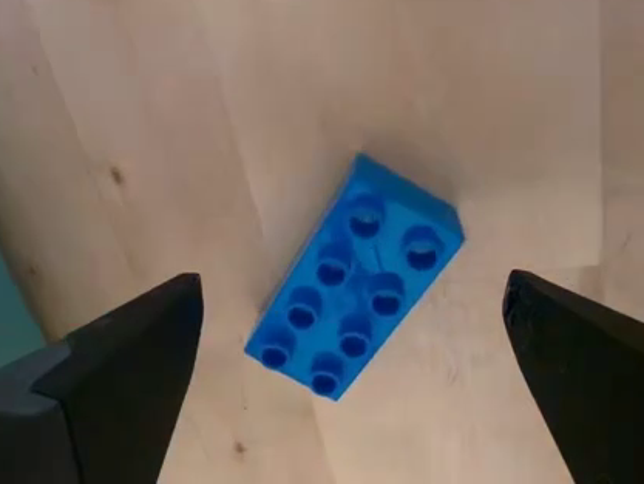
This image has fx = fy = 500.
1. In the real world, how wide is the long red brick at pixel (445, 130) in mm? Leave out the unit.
Long red brick not found
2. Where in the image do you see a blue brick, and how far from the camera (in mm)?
(355, 276), 139 mm
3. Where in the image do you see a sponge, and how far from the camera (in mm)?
No sponge in view
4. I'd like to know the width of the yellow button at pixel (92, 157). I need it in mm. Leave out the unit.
Not visible
